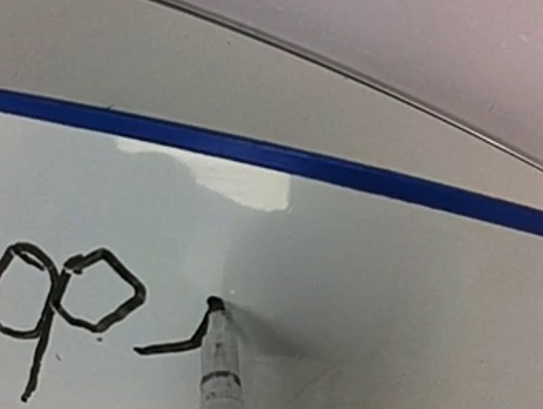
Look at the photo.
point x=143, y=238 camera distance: 5.6 in
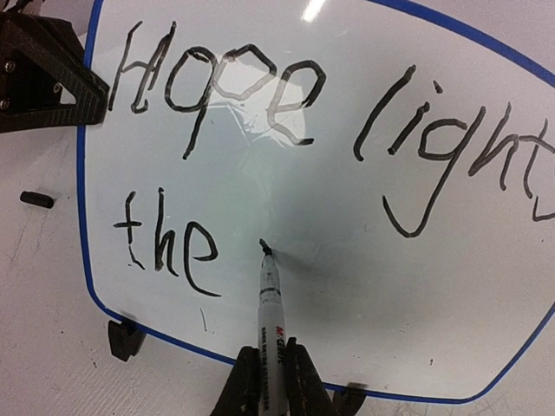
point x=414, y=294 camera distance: 5.4 in
